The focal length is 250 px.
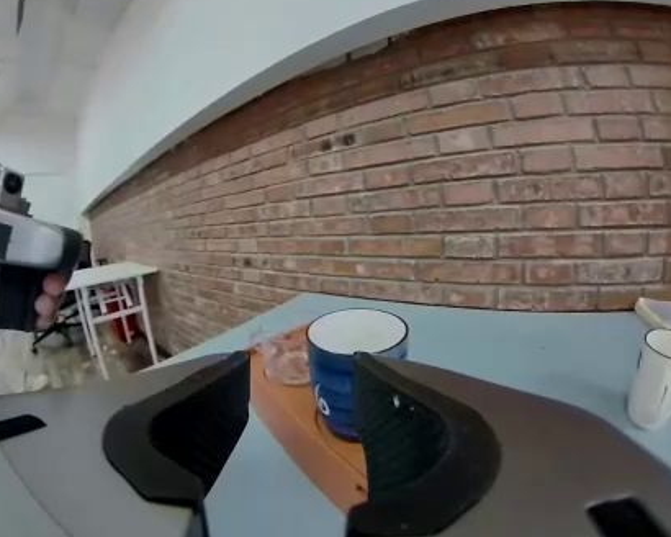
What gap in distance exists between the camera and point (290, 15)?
1.447 feet

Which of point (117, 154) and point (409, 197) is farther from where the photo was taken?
point (117, 154)

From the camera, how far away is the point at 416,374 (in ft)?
0.283

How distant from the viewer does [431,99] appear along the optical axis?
0.488 meters

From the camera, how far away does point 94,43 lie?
1.223 metres

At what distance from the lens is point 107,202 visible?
6.276 ft

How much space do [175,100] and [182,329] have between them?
1292 mm

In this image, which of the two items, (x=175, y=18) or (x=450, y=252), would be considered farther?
(x=175, y=18)

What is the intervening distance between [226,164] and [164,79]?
0.556 metres

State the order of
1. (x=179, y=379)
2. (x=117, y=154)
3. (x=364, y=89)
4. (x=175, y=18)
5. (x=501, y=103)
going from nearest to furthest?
1. (x=179, y=379)
2. (x=501, y=103)
3. (x=364, y=89)
4. (x=175, y=18)
5. (x=117, y=154)

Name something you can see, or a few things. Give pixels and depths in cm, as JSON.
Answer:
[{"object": "blue mug", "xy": [346, 365], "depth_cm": 16.0}]

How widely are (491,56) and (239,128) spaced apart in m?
0.811

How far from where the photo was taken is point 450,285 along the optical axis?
0.576 metres

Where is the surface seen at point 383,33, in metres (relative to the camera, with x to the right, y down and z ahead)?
(0.135, -0.535, 0.430)

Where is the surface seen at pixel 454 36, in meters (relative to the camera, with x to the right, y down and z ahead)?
(0.301, -0.518, 0.413)

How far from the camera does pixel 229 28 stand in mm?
532

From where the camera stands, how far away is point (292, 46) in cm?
46.8

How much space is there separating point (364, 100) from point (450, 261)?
45.4 cm
